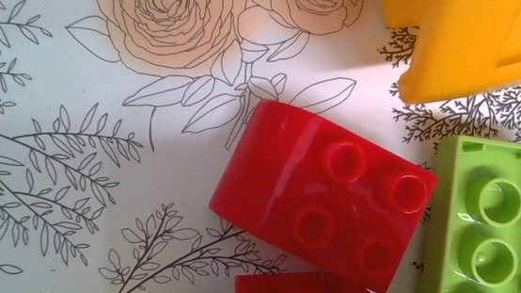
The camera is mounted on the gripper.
If this photo were flipped top to bottom, which half would the lime green brick at column 497, row 203 appear in, right or left?
A: right
B: left

A

With the camera turning rightward, would whatever is at the centre of the current view leave the shot later or earlier than the lime green brick at column 497, row 203?
A: earlier
B: later

A

